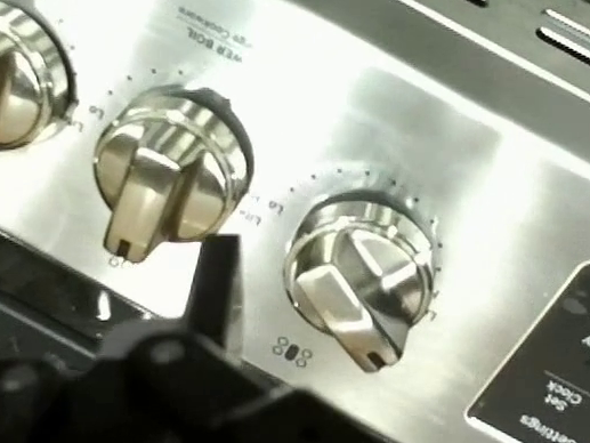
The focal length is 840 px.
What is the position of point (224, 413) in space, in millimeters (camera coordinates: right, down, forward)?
(-8, 22, 98)

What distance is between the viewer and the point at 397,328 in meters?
0.272

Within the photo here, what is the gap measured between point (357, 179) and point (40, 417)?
0.190m

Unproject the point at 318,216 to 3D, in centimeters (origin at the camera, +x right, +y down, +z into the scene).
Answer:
(0.8, -0.2, 28.5)

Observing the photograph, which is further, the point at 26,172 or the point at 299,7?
the point at 26,172

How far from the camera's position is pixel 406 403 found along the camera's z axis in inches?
12.78

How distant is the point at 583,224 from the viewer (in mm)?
267

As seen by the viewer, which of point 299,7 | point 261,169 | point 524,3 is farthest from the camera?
point 524,3

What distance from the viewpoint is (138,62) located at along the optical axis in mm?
279

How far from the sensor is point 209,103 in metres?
0.280

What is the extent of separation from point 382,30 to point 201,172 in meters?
0.074

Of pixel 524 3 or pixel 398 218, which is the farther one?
pixel 524 3

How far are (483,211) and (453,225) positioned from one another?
0.44 inches

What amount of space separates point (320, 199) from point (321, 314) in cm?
4.2

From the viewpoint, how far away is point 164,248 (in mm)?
319

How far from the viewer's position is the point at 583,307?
0.282 metres

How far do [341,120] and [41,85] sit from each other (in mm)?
100

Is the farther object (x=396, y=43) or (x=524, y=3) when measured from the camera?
(x=524, y=3)

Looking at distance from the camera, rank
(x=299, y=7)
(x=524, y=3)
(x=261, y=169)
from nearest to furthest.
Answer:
(x=299, y=7), (x=261, y=169), (x=524, y=3)

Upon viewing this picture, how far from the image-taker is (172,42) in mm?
272

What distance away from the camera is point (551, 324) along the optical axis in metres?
0.289

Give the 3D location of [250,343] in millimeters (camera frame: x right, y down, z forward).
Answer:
(-17, 47, 331)

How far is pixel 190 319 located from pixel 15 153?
8.20 inches
